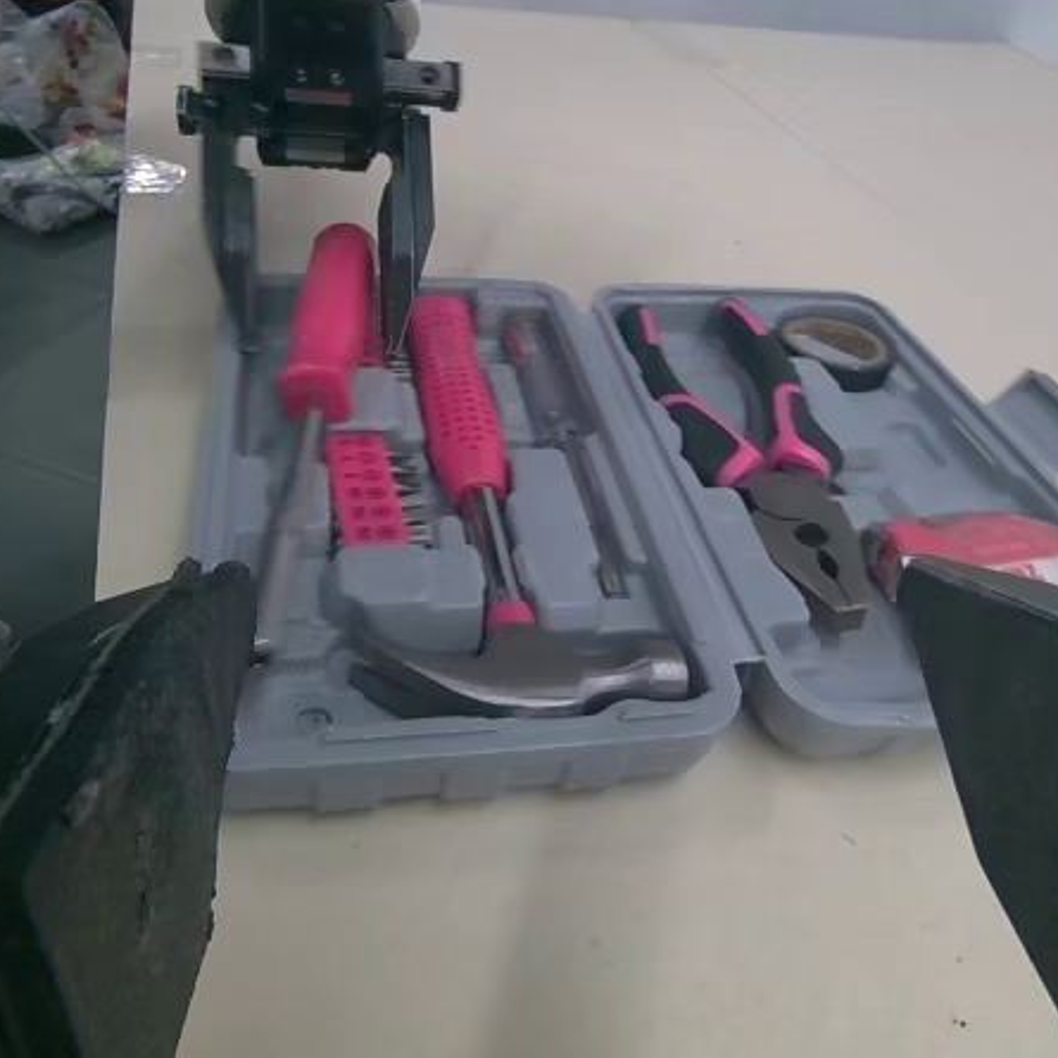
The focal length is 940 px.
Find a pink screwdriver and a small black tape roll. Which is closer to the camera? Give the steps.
Pink screwdriver: at (464, 438), depth ≈ 26.2 cm
Small black tape roll: at (852, 350), depth ≈ 33.9 cm
Depths: 26.2 < 33.9
Closer to the camera: pink screwdriver
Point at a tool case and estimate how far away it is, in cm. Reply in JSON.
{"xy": [926, 450], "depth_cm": 29.9}
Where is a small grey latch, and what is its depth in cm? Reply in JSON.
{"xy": [1047, 417], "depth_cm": 29.4}
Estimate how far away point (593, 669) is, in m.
0.208
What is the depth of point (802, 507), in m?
0.259
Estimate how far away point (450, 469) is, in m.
0.256
